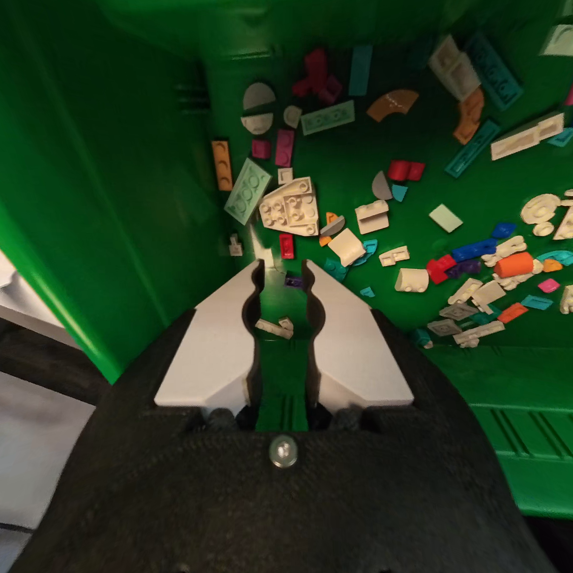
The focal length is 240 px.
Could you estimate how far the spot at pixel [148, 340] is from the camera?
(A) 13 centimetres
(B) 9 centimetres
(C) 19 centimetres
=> B
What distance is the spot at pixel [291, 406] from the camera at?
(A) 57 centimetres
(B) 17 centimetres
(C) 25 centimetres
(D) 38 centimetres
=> B
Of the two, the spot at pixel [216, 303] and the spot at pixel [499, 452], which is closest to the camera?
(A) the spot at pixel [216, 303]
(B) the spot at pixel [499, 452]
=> A
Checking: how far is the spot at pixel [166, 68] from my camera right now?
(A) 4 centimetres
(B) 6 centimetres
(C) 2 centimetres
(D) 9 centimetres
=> D
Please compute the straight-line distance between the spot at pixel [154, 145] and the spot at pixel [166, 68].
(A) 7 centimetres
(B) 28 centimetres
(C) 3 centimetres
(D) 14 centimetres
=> C
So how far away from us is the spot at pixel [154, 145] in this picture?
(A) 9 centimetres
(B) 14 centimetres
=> A
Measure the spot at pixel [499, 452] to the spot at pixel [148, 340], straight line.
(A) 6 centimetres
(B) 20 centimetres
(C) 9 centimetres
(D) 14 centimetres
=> B
